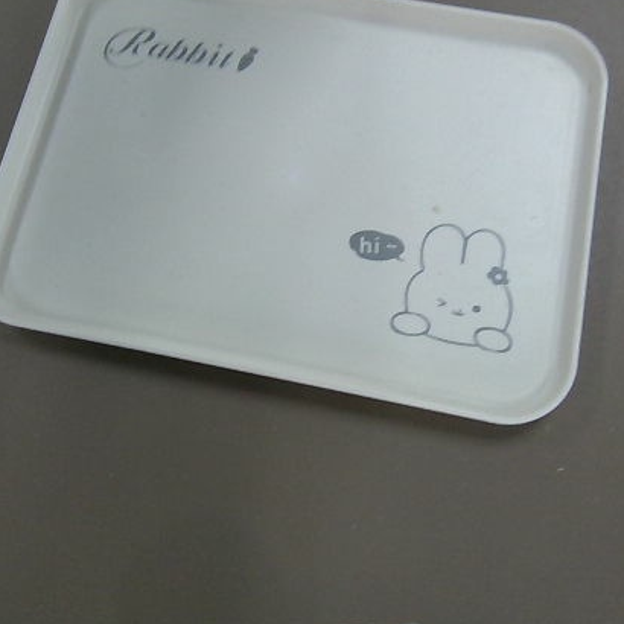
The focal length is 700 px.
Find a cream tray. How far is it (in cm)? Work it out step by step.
Pixel: (268, 194)
Opposite edges: (15, 120), (591, 237)
Size in pixels = √((591 - 15)² + (237 - 120)²) = 588 px
True size ≈ 31.4 cm
Depth = focal length × true size / size in pixels = 700 × 31.4 / 588 = 37.4 cm
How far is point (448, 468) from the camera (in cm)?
33.6
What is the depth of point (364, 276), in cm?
36.1
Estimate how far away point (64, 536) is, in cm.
33.5
